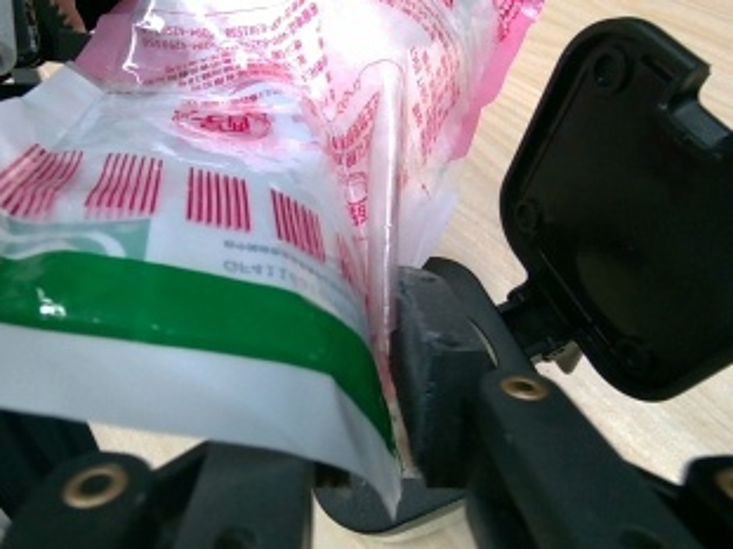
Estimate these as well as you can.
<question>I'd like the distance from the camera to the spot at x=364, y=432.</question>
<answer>2.9 in</answer>
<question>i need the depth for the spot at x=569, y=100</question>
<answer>5.1 in</answer>
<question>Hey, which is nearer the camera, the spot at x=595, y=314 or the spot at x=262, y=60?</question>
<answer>The spot at x=262, y=60</answer>
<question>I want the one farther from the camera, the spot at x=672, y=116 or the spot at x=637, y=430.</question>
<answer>The spot at x=637, y=430</answer>
